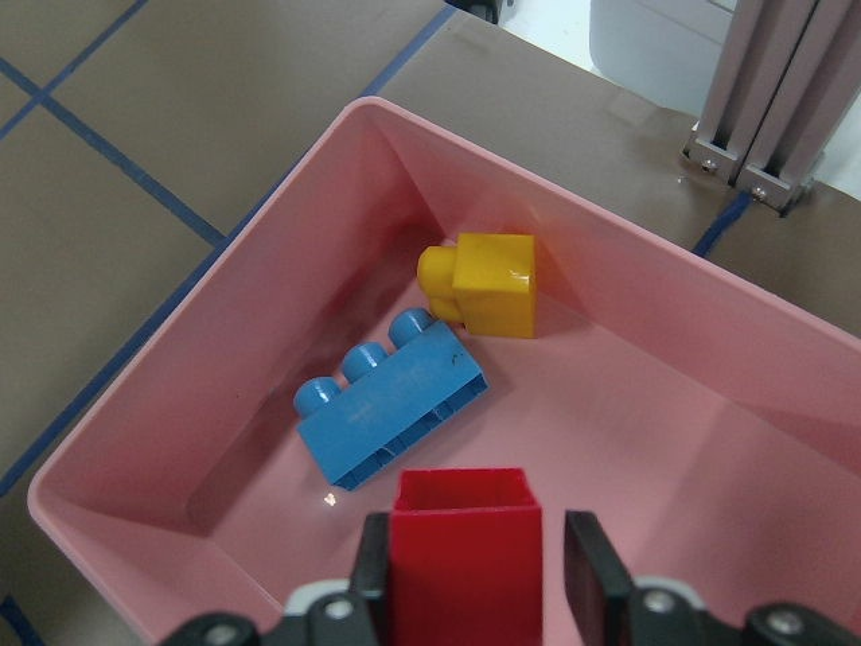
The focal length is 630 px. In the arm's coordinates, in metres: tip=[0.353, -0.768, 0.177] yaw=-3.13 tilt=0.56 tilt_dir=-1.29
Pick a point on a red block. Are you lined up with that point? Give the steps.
Red block: pixel (464, 552)
Spot straight below the gripper: (479, 548)
Offset right in the image ≈ 0.001 m
Offset up in the image ≈ -0.004 m
Image right, in the arm's axes = (cos(yaw), sin(yaw)) = (cos(-3.13), sin(-3.13)) = (-1.000, -0.012)
Image up, in the arm's axes = (-sin(yaw), cos(yaw)) = (0.012, -1.000)
Move = offset right × image right + offset up × image up = 0.001 × (-1.000, -0.012) + (-0.004) × (0.012, -1.000) = (-0.001, 0.004) m
Goal = tip + move = (0.353, -0.768) + (-0.001, 0.004) = (0.352, -0.764) m
Distance to move = √((-0.001)² + 0.004²) = 0.004 m
Lined up (within 0.02 m)? 0.004 < 0.02, so yes
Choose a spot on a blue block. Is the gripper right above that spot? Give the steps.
Blue block: pixel (392, 411)
Spot straight below the gripper: (479, 548)
Offset right in the image ≈ -0.055 m
Offset up in the image ≈ 0.078 m
Image right, in the arm's axes = (cos(yaw), sin(yaw)) = (cos(-3.13), sin(-3.13)) = (-1.000, -0.012)
Image up, in the arm's axes = (-sin(yaw), cos(yaw)) = (0.012, -1.000)
Move = offset right × image right + offset up × image up = -0.055 × (-1.000, -0.012) + 0.078 × (0.012, -1.000) = (0.056, -0.077) m
Goal = tip + move = (0.353, -0.768) + (0.056, -0.077) = (0.409, -0.845) m
Distance to move = √(0.056² + (-0.077)²) = 0.095 m
Lined up (within 0.02 m)? 0.095 ≥ 0.02, so no
